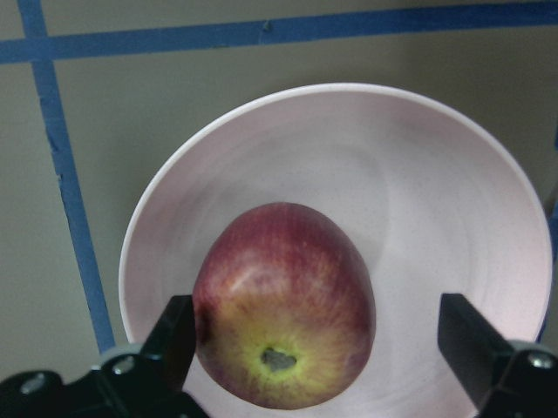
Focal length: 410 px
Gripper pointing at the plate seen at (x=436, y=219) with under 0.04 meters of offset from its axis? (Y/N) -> N
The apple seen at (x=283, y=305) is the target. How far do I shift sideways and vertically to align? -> left by 0.012 meters, up by 0.011 meters
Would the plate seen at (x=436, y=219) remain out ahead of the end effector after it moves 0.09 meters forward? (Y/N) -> N
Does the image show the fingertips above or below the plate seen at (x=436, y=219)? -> below
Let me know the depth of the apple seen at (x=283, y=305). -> 0.135 meters
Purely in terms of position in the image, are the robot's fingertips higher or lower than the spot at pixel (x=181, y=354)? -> higher
